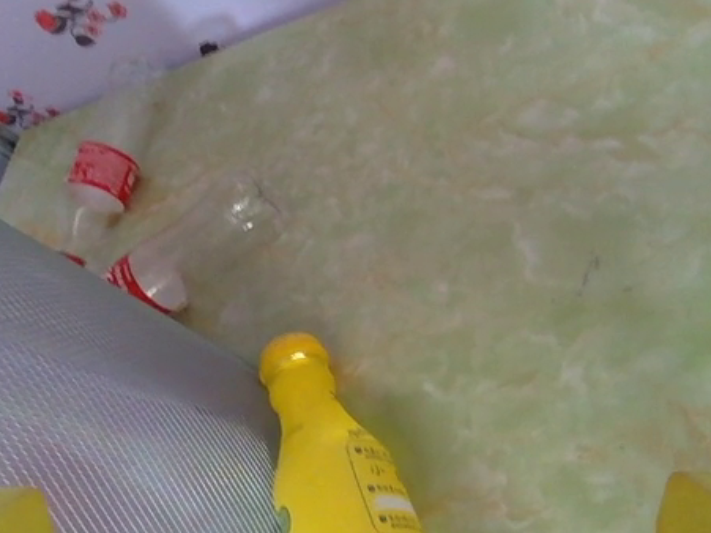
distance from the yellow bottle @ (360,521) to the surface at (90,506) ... 117 millimetres.
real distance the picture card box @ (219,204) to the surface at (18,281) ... Picture card box not visible.
